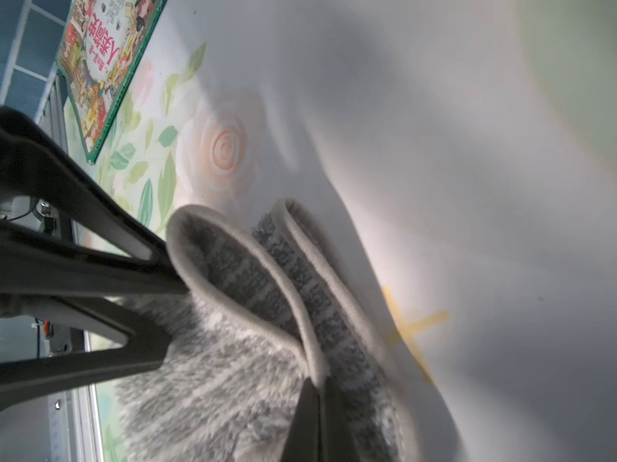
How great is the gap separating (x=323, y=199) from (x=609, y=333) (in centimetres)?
9.5

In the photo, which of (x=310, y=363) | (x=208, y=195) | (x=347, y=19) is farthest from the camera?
(x=208, y=195)

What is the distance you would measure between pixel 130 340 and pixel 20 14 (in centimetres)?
47.6

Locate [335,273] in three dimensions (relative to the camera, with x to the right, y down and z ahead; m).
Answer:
(0.012, 0.017, 0.109)

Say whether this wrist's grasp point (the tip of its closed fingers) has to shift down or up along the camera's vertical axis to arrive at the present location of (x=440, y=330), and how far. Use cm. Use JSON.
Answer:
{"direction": "up", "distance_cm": 2.2}

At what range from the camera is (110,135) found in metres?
0.270

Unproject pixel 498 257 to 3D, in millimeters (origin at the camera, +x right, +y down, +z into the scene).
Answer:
(58, 8, 79)

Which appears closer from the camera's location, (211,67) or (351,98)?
(351,98)

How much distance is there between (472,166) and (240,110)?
126 mm

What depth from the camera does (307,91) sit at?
12.8cm

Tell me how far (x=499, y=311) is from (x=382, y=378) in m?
0.043

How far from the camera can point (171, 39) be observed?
0.213m

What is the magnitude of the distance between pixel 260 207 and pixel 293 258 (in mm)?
39

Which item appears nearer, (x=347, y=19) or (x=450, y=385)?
(x=450, y=385)

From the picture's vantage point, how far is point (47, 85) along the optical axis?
1.363 feet

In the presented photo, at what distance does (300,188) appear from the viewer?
0.125m

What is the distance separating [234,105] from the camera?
0.159m

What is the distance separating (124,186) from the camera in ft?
0.789

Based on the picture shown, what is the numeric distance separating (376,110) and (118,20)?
315mm

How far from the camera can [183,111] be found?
0.192 meters

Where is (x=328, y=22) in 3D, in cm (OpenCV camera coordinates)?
(0.9, -9.2, 12.5)

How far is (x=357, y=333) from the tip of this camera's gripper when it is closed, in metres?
0.024

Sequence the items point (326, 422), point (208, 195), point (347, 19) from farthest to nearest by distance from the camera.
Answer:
point (208, 195) > point (347, 19) > point (326, 422)

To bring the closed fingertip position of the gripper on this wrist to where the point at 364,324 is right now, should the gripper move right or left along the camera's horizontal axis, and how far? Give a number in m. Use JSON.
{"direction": "right", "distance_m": 0.019}

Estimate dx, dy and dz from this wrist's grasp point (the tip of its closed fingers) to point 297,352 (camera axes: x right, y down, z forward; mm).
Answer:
(-6, -8, 9)

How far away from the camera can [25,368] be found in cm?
8.4

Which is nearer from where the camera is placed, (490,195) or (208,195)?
(490,195)
